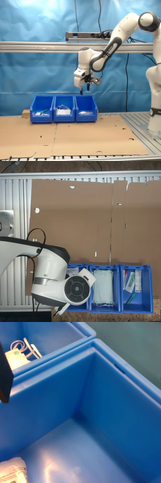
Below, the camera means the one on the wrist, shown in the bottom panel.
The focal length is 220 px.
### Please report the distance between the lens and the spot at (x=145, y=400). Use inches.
Looks like 7.8 inches.

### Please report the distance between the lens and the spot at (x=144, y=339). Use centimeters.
Close to 35.7 centimeters.

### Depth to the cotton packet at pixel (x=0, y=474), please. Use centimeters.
I'd say 21.8 centimeters.

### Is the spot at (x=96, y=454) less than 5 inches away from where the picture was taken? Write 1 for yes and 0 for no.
0

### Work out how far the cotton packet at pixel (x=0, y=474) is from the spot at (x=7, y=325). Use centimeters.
About 20.6 centimeters.

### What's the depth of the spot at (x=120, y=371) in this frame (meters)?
0.206 meters from the camera.

